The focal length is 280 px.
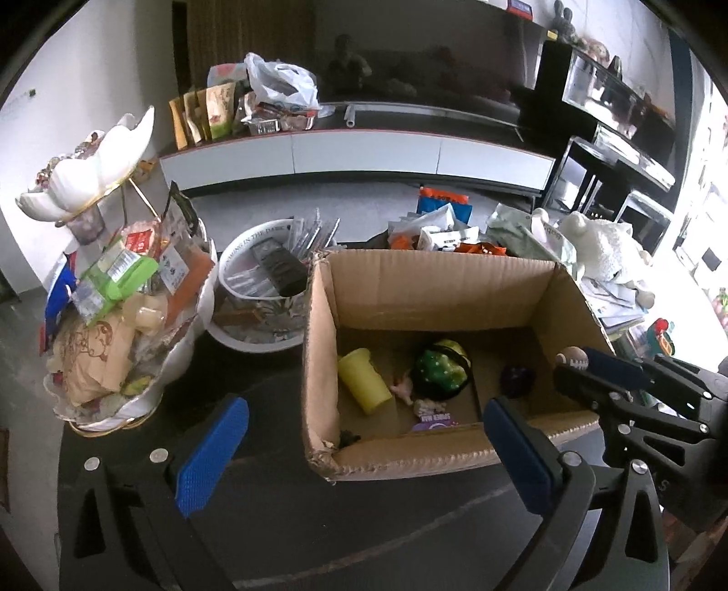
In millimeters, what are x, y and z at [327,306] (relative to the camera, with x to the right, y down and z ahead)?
(-30, -7, 222)

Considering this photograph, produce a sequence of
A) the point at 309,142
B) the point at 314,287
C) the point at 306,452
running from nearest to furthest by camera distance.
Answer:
the point at 306,452 < the point at 314,287 < the point at 309,142

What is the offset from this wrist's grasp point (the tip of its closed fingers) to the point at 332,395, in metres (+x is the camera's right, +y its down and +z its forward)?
(-0.024, 0.024, 0.071)

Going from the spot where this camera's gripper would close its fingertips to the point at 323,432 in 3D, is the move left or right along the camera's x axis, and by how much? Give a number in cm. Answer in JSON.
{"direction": "left", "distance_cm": 2.4}

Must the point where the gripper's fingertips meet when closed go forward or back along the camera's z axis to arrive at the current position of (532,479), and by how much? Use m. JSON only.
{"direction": "back", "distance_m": 0.067}

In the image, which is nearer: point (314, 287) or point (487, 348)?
point (314, 287)

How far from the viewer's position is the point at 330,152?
3.453 feet

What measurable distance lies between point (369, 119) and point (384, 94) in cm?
20.7

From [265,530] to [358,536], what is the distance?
3.57 inches

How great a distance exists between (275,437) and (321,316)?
15.5 centimetres

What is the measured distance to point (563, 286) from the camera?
219 mm

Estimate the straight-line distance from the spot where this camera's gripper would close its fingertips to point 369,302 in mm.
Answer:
110

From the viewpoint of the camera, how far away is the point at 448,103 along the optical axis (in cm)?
112.8

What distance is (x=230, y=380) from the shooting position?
0.296 m

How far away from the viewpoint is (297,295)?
278 millimetres

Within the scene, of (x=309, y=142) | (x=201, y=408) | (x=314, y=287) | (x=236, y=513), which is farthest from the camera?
(x=309, y=142)

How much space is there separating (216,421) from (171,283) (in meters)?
0.208

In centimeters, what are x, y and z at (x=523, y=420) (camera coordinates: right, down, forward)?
(5.6, 3.7, 8.3)

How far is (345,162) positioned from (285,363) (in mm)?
1072

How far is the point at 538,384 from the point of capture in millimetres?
253

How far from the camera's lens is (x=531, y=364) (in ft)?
0.881

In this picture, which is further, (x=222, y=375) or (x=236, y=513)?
(x=222, y=375)

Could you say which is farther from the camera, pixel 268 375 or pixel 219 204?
pixel 219 204

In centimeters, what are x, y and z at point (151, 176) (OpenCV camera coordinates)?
(-187.3, -121.0, 168.7)

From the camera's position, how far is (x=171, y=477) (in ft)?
0.179

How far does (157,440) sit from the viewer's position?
238 millimetres

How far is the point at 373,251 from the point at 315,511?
24.2 centimetres
